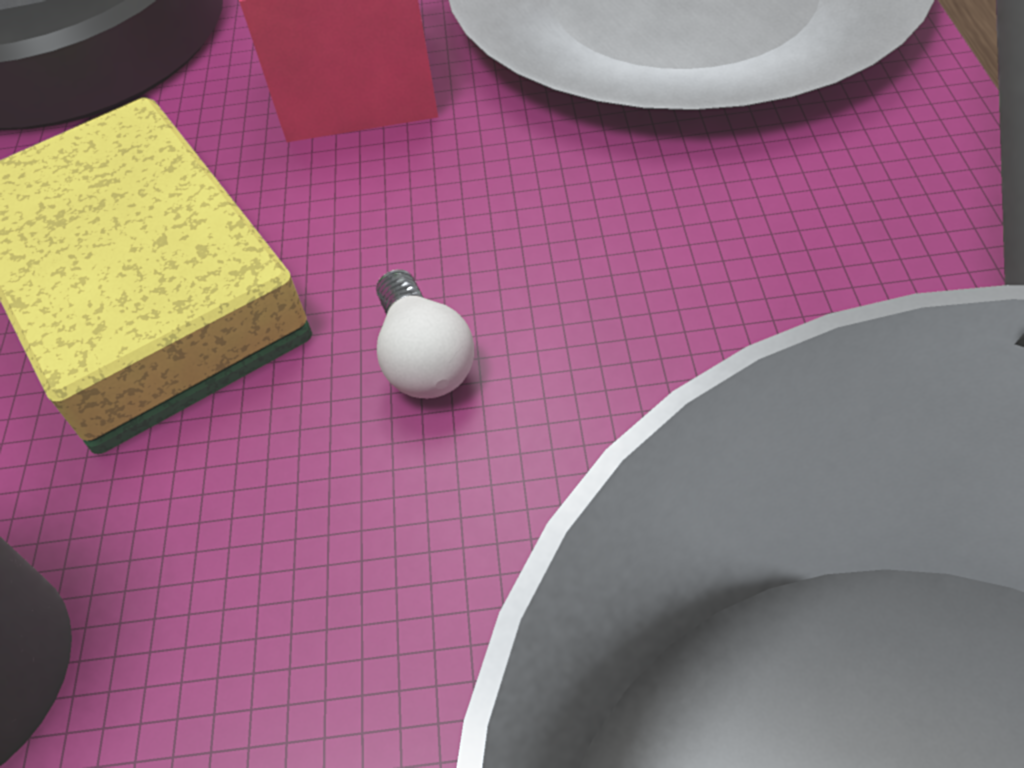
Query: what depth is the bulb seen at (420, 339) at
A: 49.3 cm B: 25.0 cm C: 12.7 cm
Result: B
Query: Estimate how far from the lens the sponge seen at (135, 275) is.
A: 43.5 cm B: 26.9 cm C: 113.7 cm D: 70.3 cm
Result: B
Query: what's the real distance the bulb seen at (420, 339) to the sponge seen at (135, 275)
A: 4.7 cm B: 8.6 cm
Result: B
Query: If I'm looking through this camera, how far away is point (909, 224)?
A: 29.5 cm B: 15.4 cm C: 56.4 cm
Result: A
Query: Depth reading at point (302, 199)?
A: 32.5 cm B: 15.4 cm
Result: A
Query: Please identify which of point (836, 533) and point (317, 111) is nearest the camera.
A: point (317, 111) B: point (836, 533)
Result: B
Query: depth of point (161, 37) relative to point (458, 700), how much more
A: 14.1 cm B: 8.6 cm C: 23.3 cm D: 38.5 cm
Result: A
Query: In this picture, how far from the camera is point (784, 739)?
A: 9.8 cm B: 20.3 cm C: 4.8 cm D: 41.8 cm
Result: B
